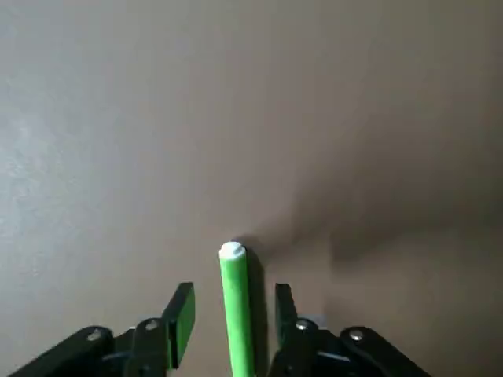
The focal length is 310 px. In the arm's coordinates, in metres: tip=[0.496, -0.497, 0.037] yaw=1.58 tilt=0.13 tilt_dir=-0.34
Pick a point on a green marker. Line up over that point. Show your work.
Green marker: pixel (234, 298)
Where the gripper would land: (238, 279)
Gap right in the image ≈ -0.003 m
Gap up in the image ≈ -0.013 m
Image right, in the arm's axes = (cos(yaw), sin(yaw)) = (cos(1.58), sin(1.58)) = (-0.009, 1.000)
Image up, in the arm's axes = (-sin(yaw), cos(yaw)) = (-1.000, -0.009)
Move = gap right × image right + gap up × image up = -0.003 × (-0.009, 1.000) + (-0.013) × (-1.000, -0.009) = (0.013, -0.003) m
Goal = tip + move = (0.496, -0.497) + (0.013, -0.003) = (0.509, -0.500) m
Distance to move = √(0.013² + (-0.003)²) = 0.013 m
Lined up already (within 0.02 m)? 0.013 < 0.02, so yes
